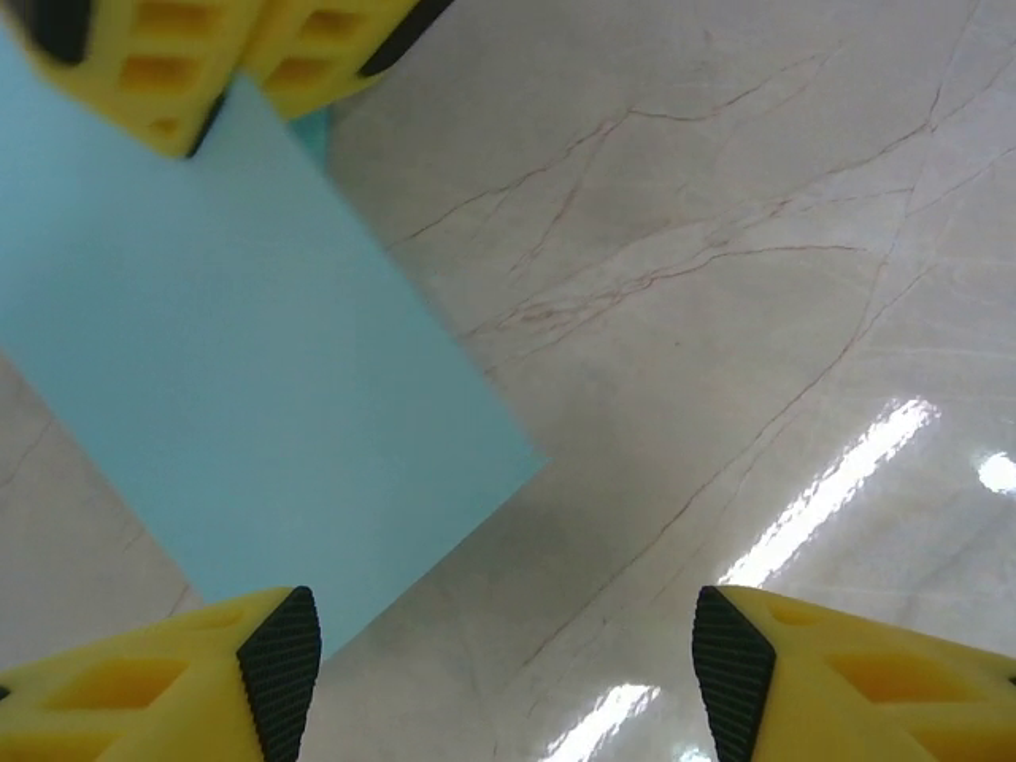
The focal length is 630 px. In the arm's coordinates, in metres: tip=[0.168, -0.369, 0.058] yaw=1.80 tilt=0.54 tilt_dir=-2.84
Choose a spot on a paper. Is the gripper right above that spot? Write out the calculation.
Paper: pixel (207, 316)
Going straight down, the gripper lands at: (511, 563)
Error right in the image ≈ -0.060 m
Error up in the image ≈ 0.052 m
Image right, in the arm's axes = (cos(yaw), sin(yaw)) = (cos(1.80), sin(1.80)) = (-0.227, 0.974)
Image up, in the arm's axes = (-sin(yaw), cos(yaw)) = (-0.974, -0.227)
Move = error right · image right + error up · image up = -0.060 · (-0.227, 0.974) + 0.052 · (-0.974, -0.227) = (-0.037, -0.070) m
Goal = tip + move = (0.168, -0.369) + (-0.037, -0.070) = (0.131, -0.439) m
Distance to move = √((-0.037)² + (-0.070)²) = 0.079 m
Lined up (within 0.02 m)? 0.079 ≥ 0.02, so no
